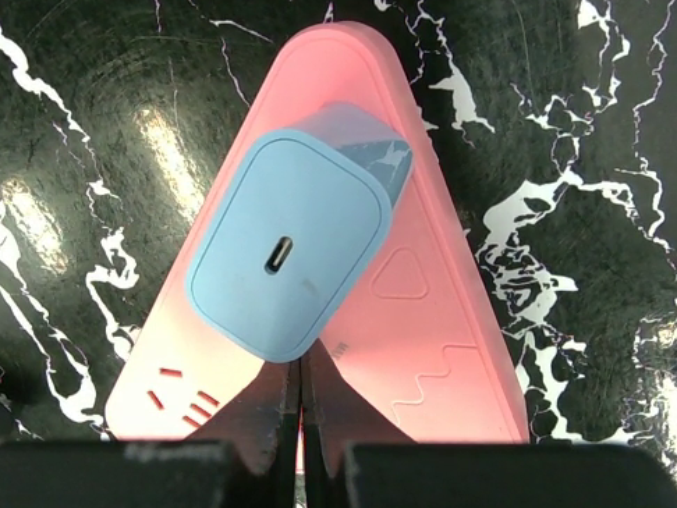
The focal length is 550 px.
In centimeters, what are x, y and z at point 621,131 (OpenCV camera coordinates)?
(8.0, -3.4, 15.9)

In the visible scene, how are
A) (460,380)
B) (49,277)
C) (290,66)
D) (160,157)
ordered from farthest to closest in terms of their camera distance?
1. (49,277)
2. (160,157)
3. (460,380)
4. (290,66)

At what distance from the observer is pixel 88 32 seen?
0.494 feet

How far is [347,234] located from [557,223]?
4.16 inches

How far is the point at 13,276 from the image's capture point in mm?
188

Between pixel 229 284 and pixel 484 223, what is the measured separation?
3.96 inches

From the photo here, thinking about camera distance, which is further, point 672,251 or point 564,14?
point 672,251

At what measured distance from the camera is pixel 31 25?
0.150 meters

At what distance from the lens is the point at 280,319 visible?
99 mm

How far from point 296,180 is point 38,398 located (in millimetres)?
187

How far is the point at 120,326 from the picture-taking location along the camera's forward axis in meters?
0.197

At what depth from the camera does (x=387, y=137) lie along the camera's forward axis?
0.118 metres

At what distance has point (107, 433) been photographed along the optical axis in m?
0.222

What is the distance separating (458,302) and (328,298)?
5.3 centimetres

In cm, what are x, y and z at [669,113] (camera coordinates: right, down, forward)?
(9.1, -3.9, 15.7)

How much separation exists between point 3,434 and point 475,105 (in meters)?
0.206

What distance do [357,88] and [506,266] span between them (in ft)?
0.283

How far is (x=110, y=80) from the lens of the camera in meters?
0.156

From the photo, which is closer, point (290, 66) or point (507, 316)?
point (290, 66)

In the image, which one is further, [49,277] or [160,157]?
[49,277]

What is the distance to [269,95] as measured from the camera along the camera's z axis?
0.418 feet

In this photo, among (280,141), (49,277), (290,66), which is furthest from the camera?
(49,277)

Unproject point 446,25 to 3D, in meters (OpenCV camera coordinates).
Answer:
(0.028, -0.060, 0.148)
